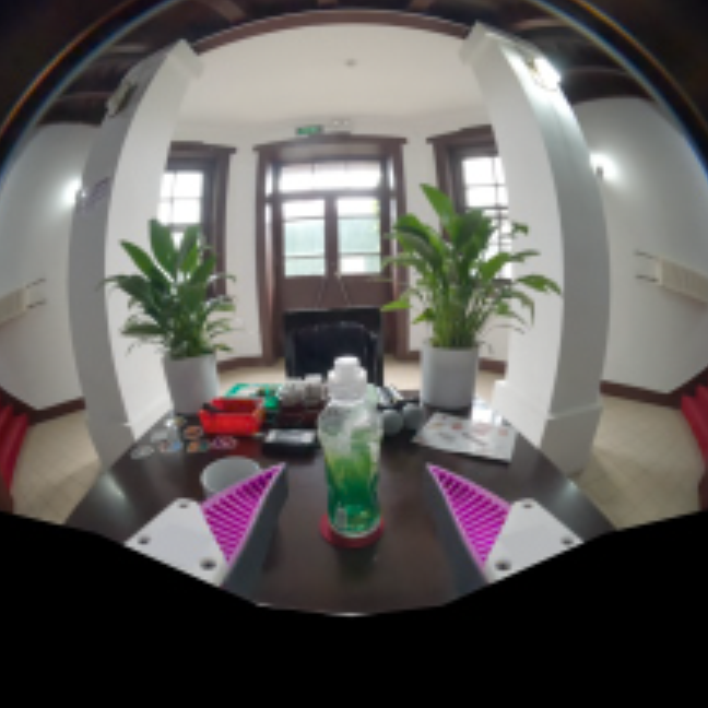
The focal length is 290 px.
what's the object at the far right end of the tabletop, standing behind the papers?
a leafy green potted plant
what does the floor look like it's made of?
The floor seems to be made of beige tiles.
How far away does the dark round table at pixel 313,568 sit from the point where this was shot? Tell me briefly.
About 0.27 m.
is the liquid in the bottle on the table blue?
No, the contents of the bottle look green.
